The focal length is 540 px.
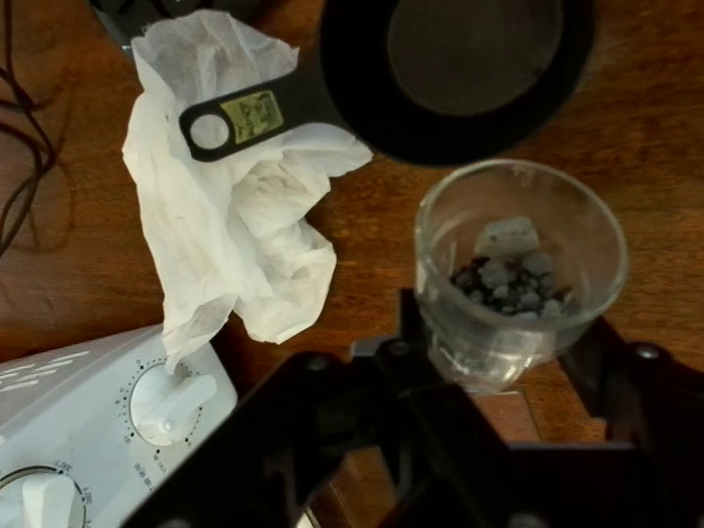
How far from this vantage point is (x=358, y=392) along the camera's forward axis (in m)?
0.12

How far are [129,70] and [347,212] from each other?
124 millimetres

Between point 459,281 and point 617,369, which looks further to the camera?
point 459,281

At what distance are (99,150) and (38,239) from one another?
0.299 feet

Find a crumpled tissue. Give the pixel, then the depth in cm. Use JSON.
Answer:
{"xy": [210, 234], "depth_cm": 23.3}

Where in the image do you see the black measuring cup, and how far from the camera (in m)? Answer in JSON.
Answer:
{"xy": [430, 136], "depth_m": 0.197}

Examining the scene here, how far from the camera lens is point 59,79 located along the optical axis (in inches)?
11.25

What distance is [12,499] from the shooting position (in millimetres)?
200

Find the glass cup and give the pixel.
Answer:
(482,334)

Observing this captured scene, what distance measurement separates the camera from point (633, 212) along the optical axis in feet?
0.65

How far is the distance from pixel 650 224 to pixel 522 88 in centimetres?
7.2

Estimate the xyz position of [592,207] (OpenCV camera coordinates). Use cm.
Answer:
(6.1, -1.4, 13.2)

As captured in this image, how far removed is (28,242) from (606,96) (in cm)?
34.0

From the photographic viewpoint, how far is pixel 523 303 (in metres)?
0.15

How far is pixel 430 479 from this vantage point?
8.7cm

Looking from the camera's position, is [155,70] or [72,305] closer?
[155,70]

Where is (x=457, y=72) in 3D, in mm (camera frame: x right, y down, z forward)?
(40, -72, 200)

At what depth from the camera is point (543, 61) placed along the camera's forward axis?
0.19 m

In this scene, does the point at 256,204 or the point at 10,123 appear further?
the point at 10,123

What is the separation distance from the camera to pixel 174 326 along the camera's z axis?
0.831 ft
